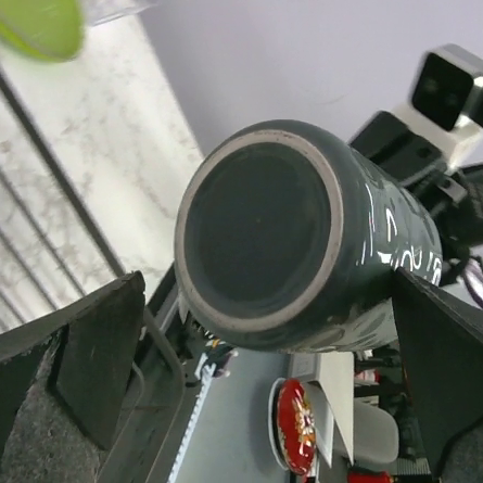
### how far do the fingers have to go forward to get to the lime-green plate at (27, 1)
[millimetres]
366 mm.

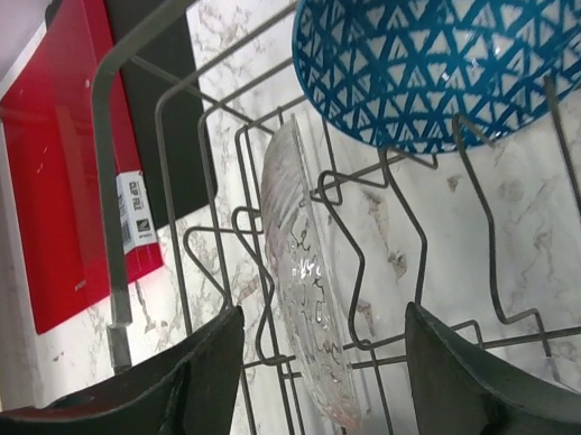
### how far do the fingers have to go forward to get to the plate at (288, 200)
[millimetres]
43 mm.

